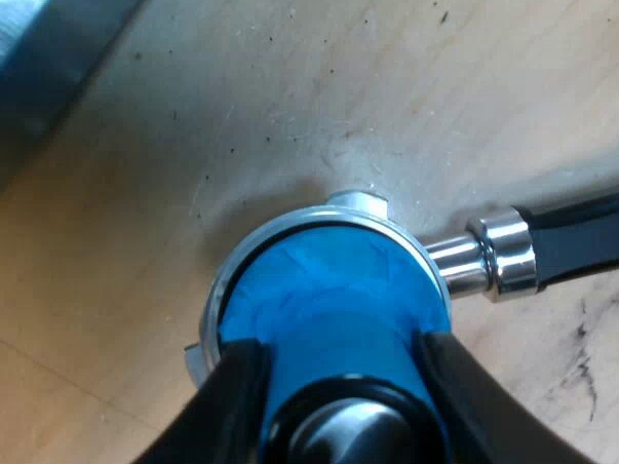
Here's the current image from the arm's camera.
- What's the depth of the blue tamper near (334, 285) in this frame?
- It's 0.124 metres away.
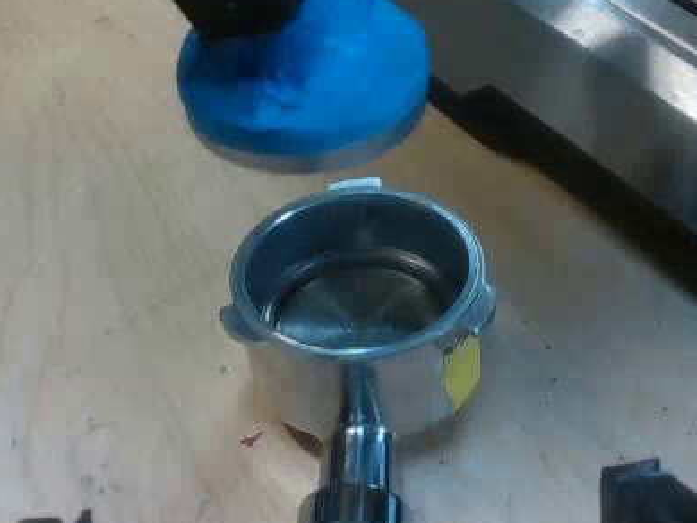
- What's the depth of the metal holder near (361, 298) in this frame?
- It's 0.276 metres away.
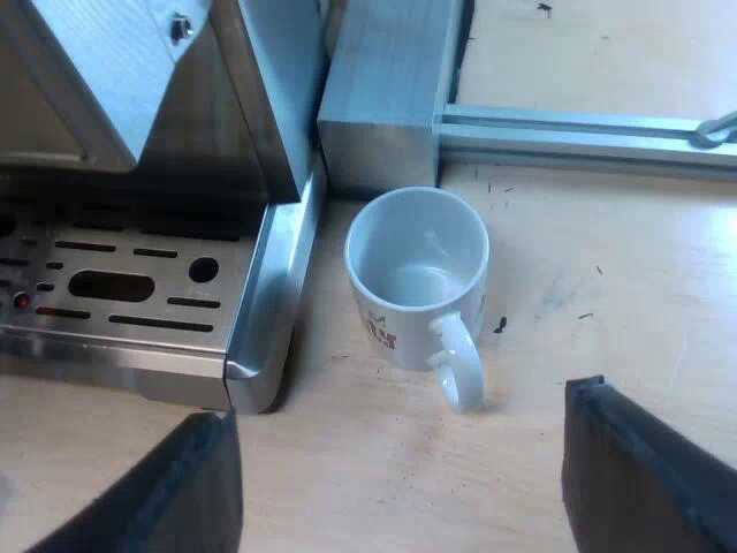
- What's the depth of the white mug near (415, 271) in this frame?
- It's 0.468 metres away.
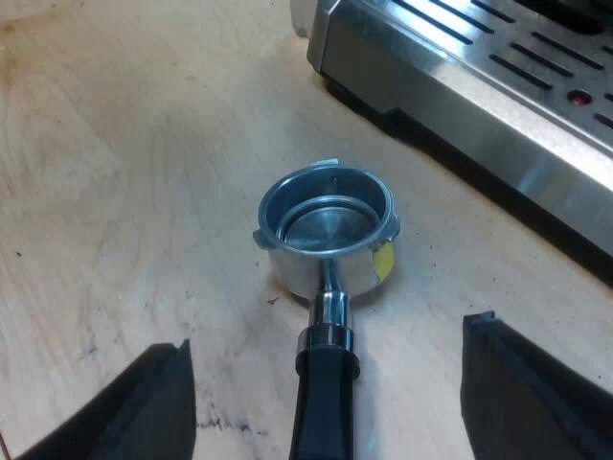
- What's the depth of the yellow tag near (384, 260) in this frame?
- It's 0.248 metres away.
